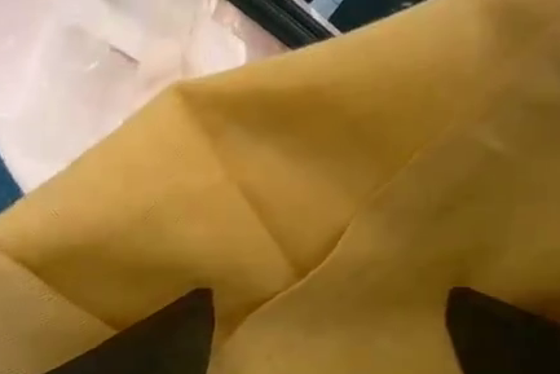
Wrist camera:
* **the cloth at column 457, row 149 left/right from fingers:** right: 2.7 centimeters
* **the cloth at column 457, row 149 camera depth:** 9.5 centimeters
